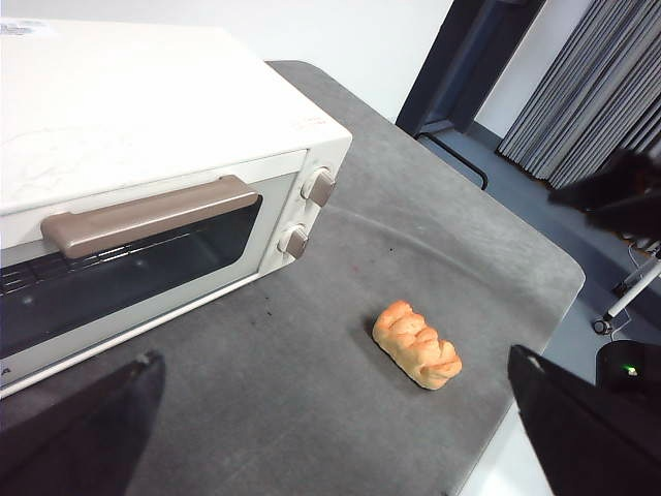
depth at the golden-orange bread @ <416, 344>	516 millimetres
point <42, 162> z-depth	261 millimetres
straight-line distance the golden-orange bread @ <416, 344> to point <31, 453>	467 millimetres
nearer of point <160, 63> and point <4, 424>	Point <4, 424>
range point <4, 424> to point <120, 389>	329 millimetres
